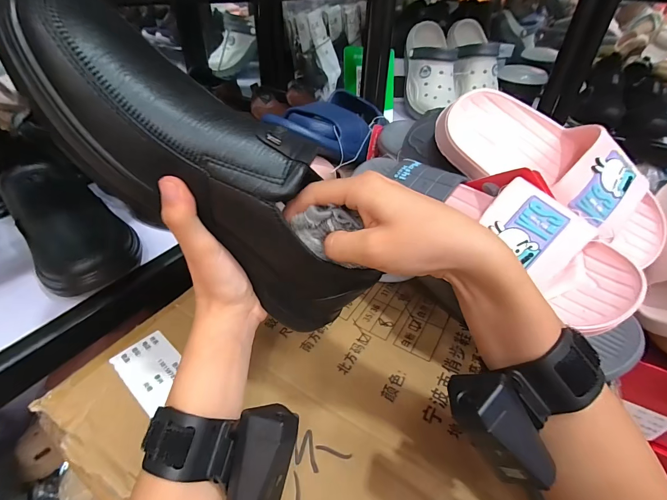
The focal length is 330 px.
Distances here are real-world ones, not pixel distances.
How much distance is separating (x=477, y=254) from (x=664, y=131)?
0.864 meters

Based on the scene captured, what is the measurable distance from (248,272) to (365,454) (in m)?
0.182

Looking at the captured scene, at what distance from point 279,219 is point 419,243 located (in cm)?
8.4

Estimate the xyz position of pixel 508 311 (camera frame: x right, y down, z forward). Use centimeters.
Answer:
(10.2, 3.6, 19.4)

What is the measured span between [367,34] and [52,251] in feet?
1.909

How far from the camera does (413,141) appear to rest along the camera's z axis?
0.420 m

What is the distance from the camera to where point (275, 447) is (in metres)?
0.199

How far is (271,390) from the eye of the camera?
1.044 feet

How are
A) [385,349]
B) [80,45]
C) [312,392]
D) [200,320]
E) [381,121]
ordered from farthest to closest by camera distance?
[381,121] → [385,349] → [312,392] → [200,320] → [80,45]

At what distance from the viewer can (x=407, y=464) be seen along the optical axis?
27.3cm

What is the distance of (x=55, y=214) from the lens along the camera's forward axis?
1.171 ft

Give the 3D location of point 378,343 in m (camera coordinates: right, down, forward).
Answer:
(0.050, 0.104, 0.369)

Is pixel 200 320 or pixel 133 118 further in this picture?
pixel 200 320

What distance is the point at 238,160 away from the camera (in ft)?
0.638

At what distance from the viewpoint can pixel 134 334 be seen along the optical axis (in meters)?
0.340

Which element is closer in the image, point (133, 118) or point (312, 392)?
point (133, 118)

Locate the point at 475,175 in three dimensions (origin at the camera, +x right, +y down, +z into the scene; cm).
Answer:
(14.7, -7.7, 34.4)

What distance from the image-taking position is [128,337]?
33.7 centimetres

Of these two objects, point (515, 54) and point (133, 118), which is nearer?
point (133, 118)

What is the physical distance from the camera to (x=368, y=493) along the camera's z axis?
256 millimetres

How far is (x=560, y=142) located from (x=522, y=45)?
1.012 m

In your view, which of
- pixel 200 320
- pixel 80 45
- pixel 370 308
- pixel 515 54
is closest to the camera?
pixel 80 45

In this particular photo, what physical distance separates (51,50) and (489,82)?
0.845 metres
